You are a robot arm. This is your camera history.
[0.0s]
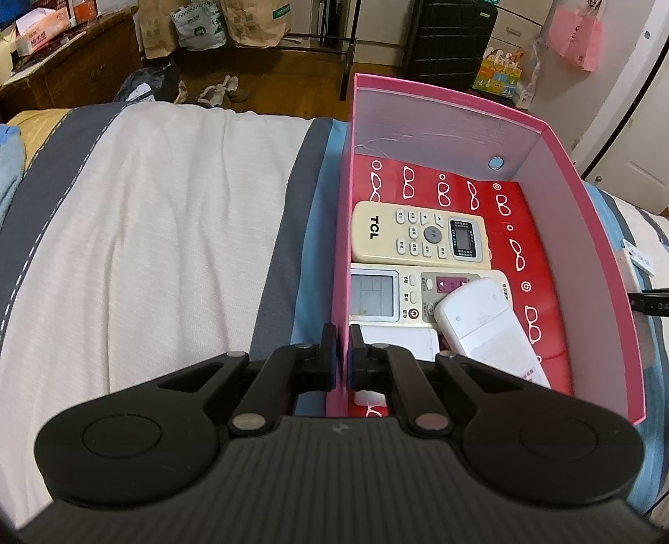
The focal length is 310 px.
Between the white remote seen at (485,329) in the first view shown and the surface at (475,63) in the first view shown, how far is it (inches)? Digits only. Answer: 57.8
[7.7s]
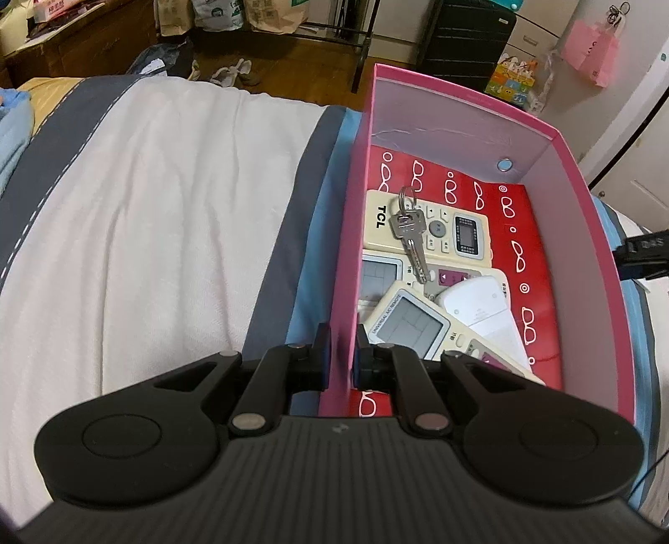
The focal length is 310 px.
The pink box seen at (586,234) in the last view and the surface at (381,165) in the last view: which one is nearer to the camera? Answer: pink box seen at (586,234) in the last view
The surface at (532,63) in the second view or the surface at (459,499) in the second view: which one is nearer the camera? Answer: surface at (459,499) in the second view
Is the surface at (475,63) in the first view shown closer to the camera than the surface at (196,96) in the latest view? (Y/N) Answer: N
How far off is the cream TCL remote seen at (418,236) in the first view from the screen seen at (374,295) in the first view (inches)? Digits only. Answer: 2.6
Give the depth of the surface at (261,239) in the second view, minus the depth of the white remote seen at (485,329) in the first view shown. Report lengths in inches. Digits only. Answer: 2.3
